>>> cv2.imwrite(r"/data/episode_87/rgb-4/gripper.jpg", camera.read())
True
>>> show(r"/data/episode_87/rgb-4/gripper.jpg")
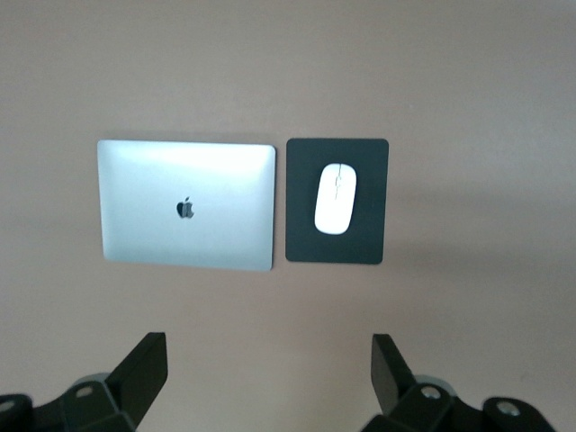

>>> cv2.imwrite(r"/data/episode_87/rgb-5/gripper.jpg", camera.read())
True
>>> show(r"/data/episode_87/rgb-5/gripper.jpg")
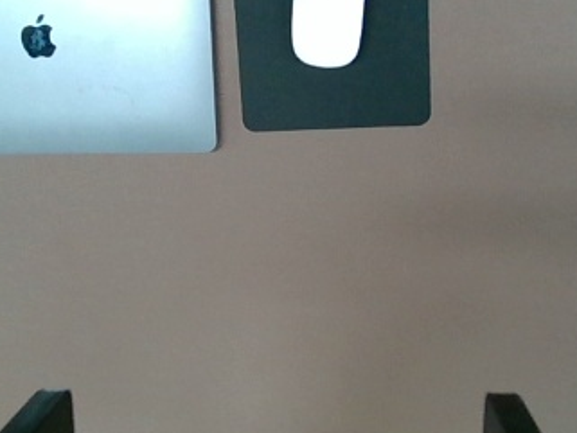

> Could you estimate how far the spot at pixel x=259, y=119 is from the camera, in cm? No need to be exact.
61
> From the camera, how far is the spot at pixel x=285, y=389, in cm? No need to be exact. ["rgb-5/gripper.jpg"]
68
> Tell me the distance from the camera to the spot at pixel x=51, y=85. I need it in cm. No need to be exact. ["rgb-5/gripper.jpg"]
61
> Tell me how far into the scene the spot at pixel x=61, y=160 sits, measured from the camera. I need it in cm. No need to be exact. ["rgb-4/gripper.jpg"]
60
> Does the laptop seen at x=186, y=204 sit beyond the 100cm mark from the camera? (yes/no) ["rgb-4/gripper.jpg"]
No.
